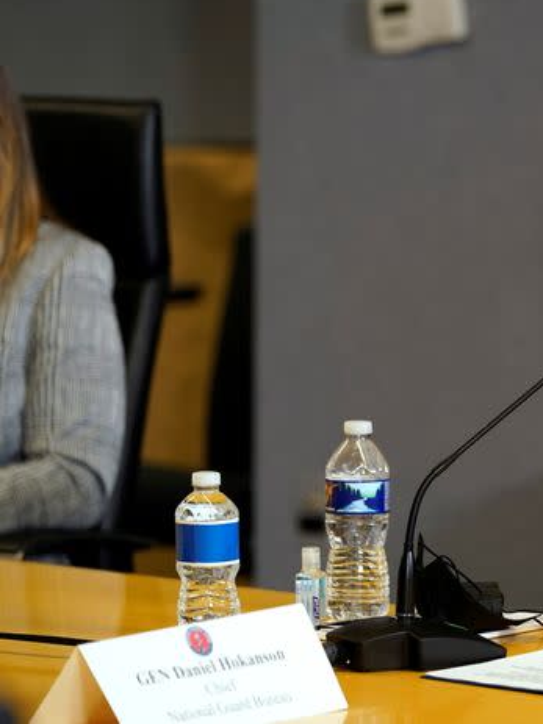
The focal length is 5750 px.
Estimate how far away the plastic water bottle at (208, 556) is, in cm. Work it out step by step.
Edge pixels: (205, 470), (208, 620)
True span ≈ 14.7 cm
Span in pixels = √((208 − 205)² + (620 − 470)²) = 150 px
Distance = focal length × true span ÷ span in pixels = 5750 × 14.7 ÷ 150 = 563.5 cm
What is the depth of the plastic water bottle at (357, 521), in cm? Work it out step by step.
Edge pixels: (358, 419), (357, 619)
True span ≈ 20.2 cm
Span in pixels = √((358 − 357)² + (619 − 419)²) = 200 px
Distance = focal length × true span ÷ span in pixels = 5750 × 20.2 ÷ 200 = 580.8 cm
